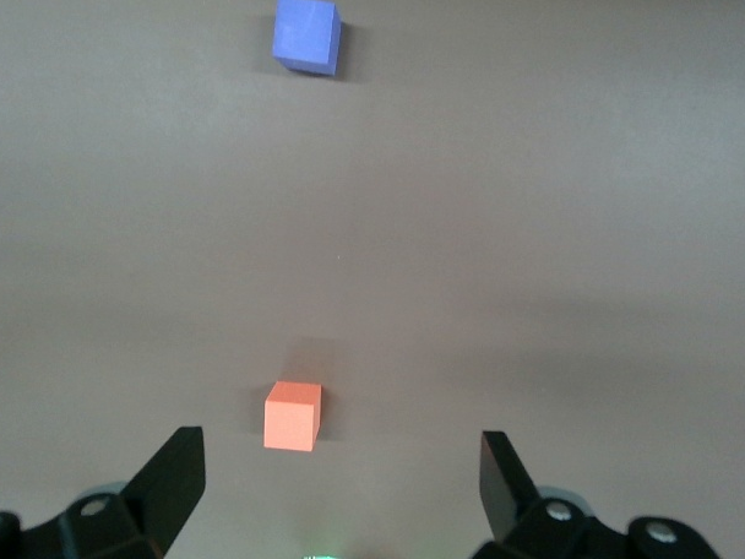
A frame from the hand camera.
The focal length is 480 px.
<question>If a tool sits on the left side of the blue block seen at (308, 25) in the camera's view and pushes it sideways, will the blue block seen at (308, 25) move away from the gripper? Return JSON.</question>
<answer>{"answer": "no"}</answer>
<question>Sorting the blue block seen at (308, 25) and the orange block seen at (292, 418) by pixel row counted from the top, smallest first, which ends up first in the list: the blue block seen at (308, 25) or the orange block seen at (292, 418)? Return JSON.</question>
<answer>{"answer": "the blue block"}</answer>
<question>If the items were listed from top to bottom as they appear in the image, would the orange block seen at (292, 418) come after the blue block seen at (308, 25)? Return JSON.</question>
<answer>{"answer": "yes"}</answer>
